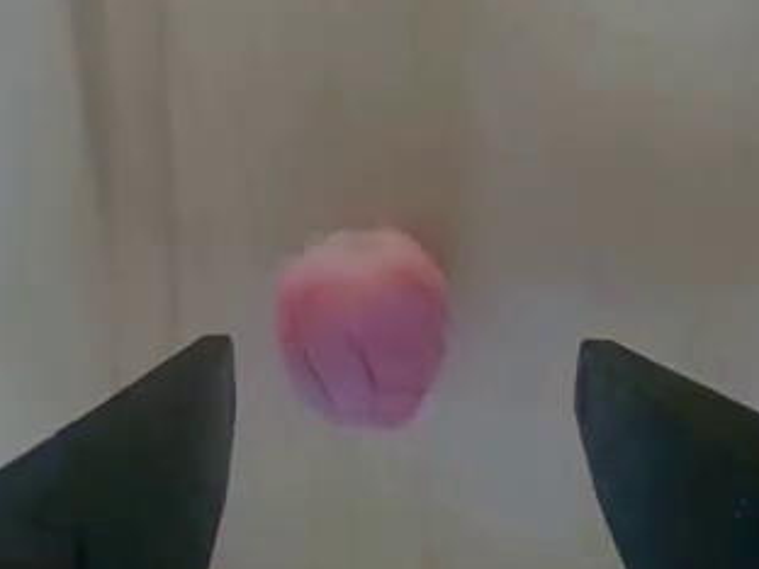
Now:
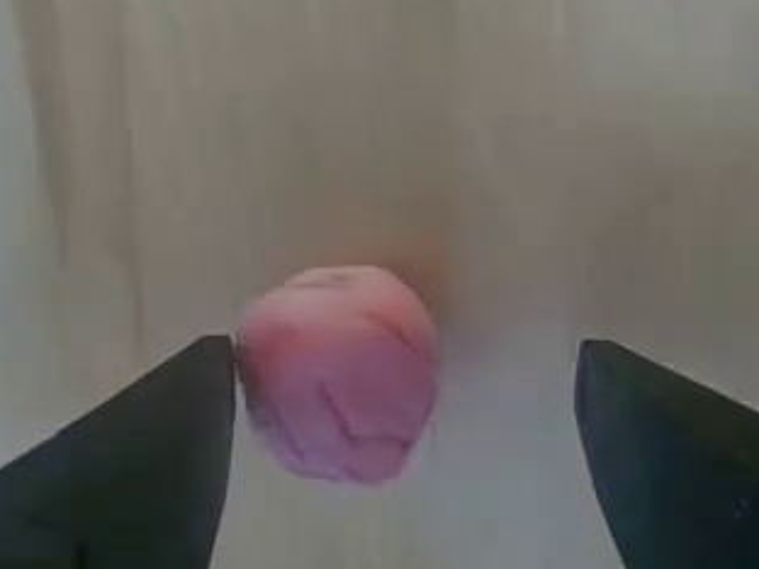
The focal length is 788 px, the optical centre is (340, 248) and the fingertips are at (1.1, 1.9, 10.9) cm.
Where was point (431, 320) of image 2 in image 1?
[444, 280]
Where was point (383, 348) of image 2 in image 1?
[402, 305]
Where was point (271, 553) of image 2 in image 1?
[295, 493]
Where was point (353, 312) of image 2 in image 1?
[377, 271]
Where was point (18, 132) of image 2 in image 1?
[63, 110]
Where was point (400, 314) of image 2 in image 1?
[417, 275]
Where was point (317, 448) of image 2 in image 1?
[344, 393]
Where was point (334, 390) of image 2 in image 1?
[360, 341]
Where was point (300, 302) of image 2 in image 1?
[330, 260]
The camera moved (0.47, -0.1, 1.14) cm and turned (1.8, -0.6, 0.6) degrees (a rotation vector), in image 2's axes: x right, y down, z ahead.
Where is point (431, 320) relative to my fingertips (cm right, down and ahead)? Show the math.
Same point in image 1: (444, 280)
Lens distortion: small
With the camera's turn undone = (444, 280) rotated by (-1.8, 0.6, -0.6) degrees = (453, 304)
Disparity in x = 453 − 431 = 22 px
Pixels from centre = 453 − 340 = 113 px
Depth = (focal length × move right − pixels from centre × move ahead) ÷ disparity = (788 × 0.47 − 113 × 1.14) ÷ 22 = (370.36 − 128.82) ÷ 22 = 241.54 ÷ 22 = 11.0 cm
Right of the camera = (x − centre x) × depth ÷ focal length = (431 − 340) × 11.0 ÷ 788 = 1.3 cm
Down from the camera = (y − centre y) × depth ÷ focal length = (320 − 248) × 11.0 ÷ 788 = 1.0 cm
From the fingertips = (right, down, depth) − fingertips = (1.3, 1.0, 11.0) − (1.1, 1.9, 10.9) = (0.2, -0.9, 0.1) cm
Would closing now pinch that exact spot? yes
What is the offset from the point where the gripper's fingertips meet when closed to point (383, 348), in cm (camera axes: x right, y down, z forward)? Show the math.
Same point in image 1: (402, 305)
Lens distortion: small
With the camera's turn undone = (402, 305) rotated by (-1.8, 0.6, -0.6) degrees = (411, 329)
Disparity in x = 411 − 383 = 28 px
Pixels from centre = 411 − 340 = 71 px
Depth = (focal length × move right − pixels from centre × move ahead) ÷ disparity = (788 × 0.47 − 71 × 1.14) ÷ 28 = (370.36 − 80.94) ÷ 28 = 289.42 ÷ 28 = 10.3 cm
Right of the camera = (x − centre x) × depth ÷ focal length = (383 − 340) × 10.3 ÷ 788 = 0.6 cm
Down from the camera = (y − centre y) × depth ÷ focal length = (348 − 248) × 10.3 ÷ 788 = 1.3 cm
From the fingertips = (right, down, depth) − fingertips = (0.6, 1.3, 10.3) − (1.1, 1.9, 10.9) = (-0.5, -0.6, -0.6) cm
Would closing now pinch that exact spot? yes
